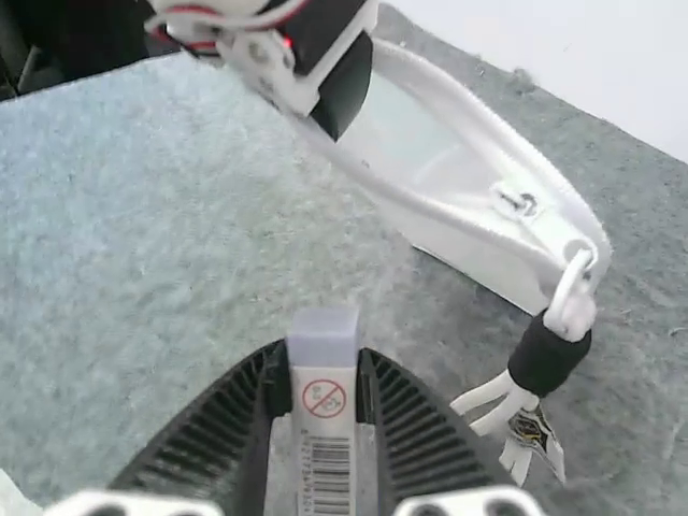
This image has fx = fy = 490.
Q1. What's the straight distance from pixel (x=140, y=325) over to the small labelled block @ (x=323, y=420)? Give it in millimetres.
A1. 211 mm

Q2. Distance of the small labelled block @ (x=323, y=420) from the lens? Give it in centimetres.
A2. 12.3 cm

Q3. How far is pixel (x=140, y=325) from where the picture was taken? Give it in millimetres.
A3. 298 mm

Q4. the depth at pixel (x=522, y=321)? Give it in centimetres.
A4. 29.2 cm

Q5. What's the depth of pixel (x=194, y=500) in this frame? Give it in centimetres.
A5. 7.3 cm

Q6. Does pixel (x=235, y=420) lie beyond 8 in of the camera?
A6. no

